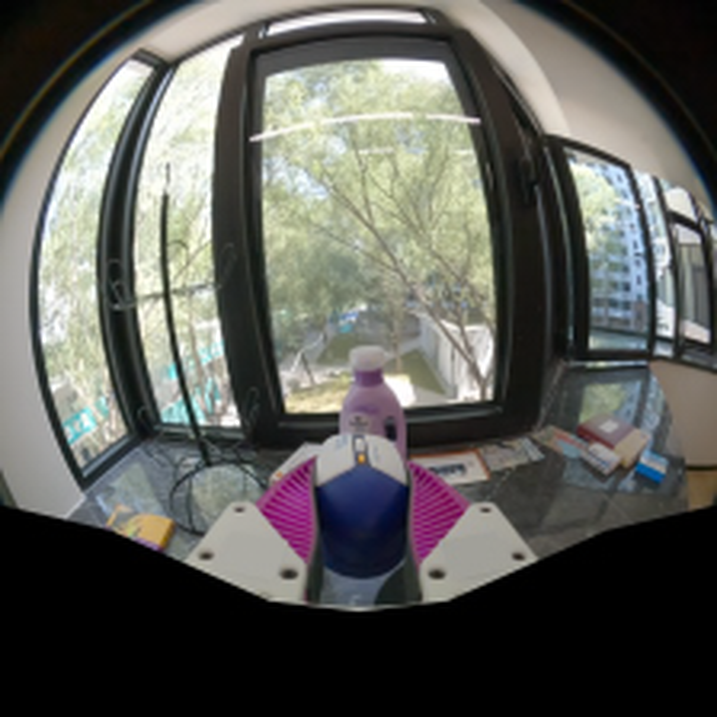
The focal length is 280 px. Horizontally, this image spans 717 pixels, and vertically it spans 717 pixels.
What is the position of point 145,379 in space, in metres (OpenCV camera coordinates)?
(-0.670, 0.068, 0.686)

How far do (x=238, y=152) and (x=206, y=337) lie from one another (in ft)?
1.527

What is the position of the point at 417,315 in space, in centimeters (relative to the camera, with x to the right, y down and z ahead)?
(13.3, -9.6, 62.0)

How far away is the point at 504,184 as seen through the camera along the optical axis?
0.428m

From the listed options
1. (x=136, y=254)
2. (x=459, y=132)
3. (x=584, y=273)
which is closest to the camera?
(x=459, y=132)

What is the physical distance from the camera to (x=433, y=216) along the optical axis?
55.9cm

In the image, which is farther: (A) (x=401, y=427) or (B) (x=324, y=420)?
(B) (x=324, y=420)

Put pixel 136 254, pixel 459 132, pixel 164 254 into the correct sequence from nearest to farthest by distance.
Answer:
pixel 164 254, pixel 459 132, pixel 136 254

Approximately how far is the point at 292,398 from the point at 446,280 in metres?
0.462

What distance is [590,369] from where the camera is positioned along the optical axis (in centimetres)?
95.3

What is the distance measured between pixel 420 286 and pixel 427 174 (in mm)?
273

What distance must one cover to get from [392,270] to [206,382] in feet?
1.817

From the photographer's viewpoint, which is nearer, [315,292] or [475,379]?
[315,292]

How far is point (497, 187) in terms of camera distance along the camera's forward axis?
1.498 feet

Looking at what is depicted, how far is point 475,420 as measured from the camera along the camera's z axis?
1.996 feet

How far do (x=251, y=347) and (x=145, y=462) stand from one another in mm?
488

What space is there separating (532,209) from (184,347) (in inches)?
36.42

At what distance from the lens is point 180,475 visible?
540 millimetres

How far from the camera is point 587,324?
96.4 centimetres

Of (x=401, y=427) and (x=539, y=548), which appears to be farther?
(x=401, y=427)

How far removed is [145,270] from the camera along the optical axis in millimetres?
609

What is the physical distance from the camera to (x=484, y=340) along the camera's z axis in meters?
0.629

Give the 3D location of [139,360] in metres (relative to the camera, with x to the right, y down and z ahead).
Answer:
(-0.677, 0.008, 0.662)
